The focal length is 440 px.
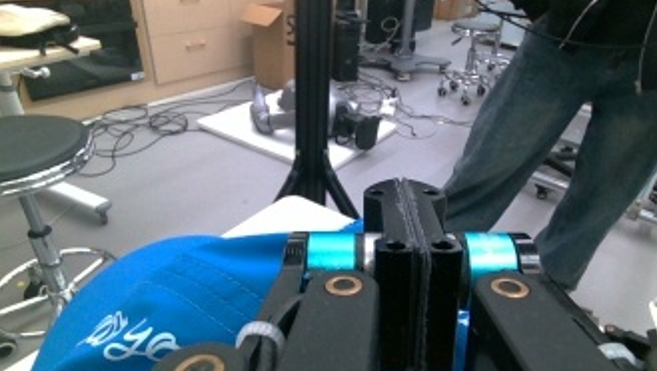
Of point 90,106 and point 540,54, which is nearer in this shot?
point 540,54

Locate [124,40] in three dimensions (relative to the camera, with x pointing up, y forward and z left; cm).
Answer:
(80.1, 249.9, 112.2)

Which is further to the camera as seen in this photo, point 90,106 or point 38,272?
point 90,106

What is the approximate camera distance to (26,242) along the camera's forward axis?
1.562 metres

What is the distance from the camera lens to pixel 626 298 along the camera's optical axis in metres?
1.387

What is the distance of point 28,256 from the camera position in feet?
4.902

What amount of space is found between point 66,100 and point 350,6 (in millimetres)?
2194

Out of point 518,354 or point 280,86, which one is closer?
point 518,354

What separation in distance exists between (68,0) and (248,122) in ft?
3.353

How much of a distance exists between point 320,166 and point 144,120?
4.866 ft

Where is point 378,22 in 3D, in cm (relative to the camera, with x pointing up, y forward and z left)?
(133.9, 358.0, -41.6)

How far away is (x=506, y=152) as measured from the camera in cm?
109.4

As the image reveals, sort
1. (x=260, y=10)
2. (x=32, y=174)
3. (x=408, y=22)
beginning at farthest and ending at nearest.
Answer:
(x=408, y=22) > (x=260, y=10) > (x=32, y=174)

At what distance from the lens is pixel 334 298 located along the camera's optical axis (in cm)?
6.8

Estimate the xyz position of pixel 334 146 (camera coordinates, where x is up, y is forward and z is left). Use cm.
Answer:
(19.8, 222.6, -3.5)

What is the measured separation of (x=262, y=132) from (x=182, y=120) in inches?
19.73

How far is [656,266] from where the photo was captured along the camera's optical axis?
1.531m

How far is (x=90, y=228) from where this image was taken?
5.344 ft

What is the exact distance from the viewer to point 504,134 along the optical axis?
3.532ft

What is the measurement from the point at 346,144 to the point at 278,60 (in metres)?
0.915

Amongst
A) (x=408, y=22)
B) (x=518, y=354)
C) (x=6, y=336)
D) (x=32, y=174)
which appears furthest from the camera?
(x=408, y=22)

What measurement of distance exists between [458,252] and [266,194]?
5.938 ft

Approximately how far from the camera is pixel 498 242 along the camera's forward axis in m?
0.087
